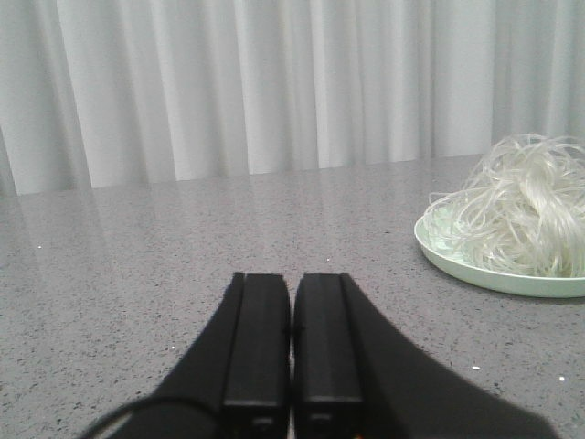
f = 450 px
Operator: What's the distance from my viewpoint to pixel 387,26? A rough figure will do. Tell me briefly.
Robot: 29 inches.
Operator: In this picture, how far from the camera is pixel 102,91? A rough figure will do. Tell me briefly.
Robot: It's roughly 30 inches from the lens.
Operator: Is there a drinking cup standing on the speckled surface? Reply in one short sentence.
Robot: No, there is no cup on the surface.
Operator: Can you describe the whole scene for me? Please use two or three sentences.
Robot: A speckled grey surface stretches back to a pale, pleated curtain-like backdrop. On the right is a pale green dish piled with thin, whitish, noodle-like strands. Two dark gripper fingers reach in from the bottom of the view.
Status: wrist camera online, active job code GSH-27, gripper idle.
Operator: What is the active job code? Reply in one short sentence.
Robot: The active job code is GSH-27.
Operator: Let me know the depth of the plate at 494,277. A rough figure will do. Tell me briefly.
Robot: 13 inches from the camera.
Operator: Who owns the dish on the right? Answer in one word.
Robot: Unknown
